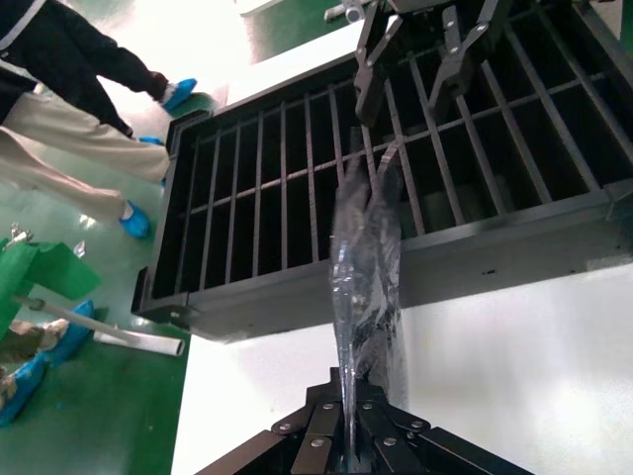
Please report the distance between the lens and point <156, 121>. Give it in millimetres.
2564 millimetres

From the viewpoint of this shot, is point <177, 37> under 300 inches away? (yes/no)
yes

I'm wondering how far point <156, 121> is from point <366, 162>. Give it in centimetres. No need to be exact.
245 centimetres

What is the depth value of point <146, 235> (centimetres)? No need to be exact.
202 centimetres

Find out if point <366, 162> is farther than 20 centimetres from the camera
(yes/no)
yes

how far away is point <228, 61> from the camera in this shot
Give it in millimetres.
2487 millimetres

